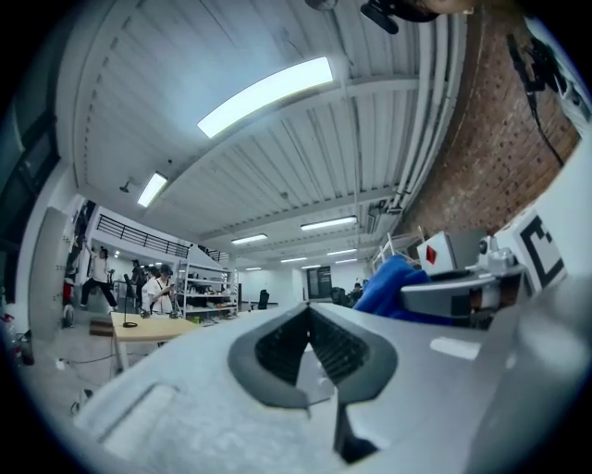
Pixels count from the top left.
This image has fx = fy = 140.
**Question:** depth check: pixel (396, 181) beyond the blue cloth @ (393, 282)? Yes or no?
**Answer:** yes

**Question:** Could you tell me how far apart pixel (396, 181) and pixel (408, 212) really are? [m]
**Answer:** 0.76m

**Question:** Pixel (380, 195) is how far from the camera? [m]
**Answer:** 2.29m

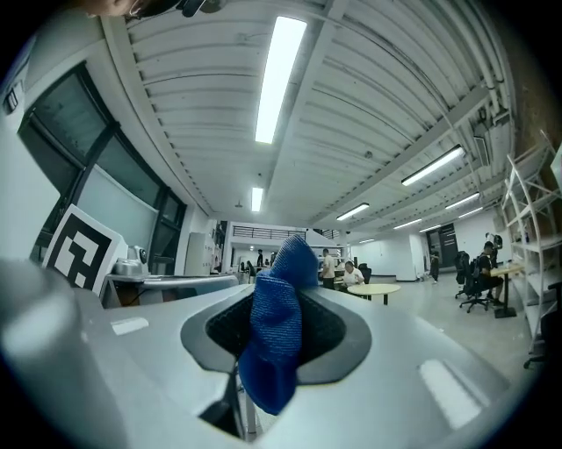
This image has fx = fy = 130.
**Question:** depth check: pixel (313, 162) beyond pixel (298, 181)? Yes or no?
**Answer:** no

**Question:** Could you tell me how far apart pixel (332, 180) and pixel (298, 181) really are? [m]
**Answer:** 0.70m

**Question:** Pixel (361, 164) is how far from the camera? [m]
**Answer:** 1.98m

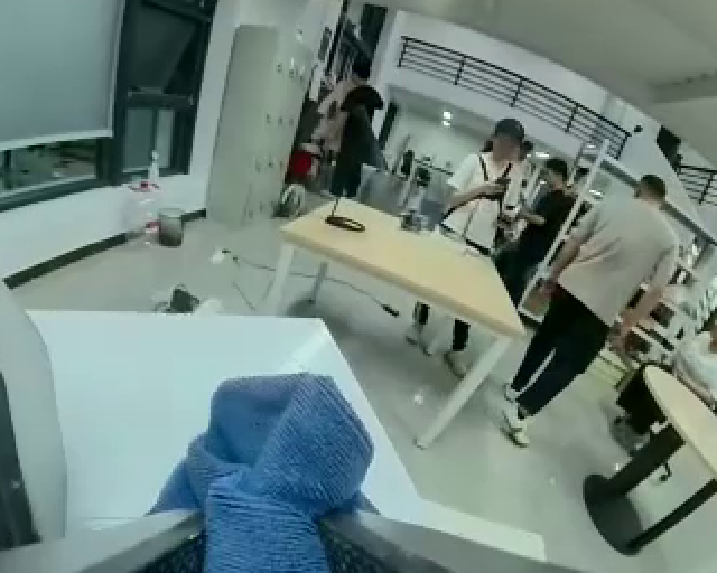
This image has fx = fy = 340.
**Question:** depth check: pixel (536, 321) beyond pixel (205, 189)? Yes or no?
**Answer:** yes

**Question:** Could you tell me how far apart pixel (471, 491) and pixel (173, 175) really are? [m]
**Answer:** 3.22m

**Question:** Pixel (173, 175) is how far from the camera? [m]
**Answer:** 2.69m

